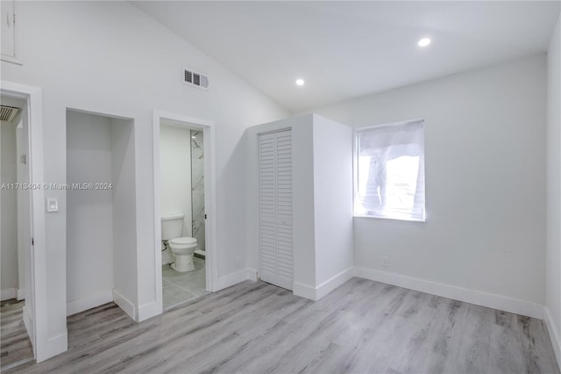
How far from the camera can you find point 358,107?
148 inches

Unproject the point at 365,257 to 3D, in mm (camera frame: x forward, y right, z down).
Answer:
(3707, 1194, 996)

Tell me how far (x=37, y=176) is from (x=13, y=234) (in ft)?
6.09

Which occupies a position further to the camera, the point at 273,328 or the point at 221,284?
the point at 221,284

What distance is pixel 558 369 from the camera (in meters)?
1.90

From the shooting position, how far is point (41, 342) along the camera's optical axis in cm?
205

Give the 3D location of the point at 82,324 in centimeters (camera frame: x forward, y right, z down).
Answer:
(259, -195, 135)

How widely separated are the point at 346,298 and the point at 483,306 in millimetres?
1422

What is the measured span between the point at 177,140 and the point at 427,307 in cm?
442

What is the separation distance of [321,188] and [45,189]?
260 centimetres

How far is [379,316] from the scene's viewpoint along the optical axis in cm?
266

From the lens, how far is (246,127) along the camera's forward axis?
12.3 ft

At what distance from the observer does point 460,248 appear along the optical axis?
295 centimetres

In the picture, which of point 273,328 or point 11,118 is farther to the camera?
point 11,118

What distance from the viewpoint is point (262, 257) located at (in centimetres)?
363

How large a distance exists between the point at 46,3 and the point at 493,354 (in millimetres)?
4498

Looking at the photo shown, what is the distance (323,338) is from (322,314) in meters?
0.41

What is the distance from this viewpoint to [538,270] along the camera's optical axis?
100 inches

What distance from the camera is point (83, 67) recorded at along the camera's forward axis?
2.30 meters

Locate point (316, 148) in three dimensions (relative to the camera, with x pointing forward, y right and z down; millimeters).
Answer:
(3078, 427, -447)

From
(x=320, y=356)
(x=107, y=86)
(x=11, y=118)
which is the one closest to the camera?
(x=320, y=356)

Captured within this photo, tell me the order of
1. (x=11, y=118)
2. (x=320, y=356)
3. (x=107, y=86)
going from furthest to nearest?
1. (x=11, y=118)
2. (x=107, y=86)
3. (x=320, y=356)
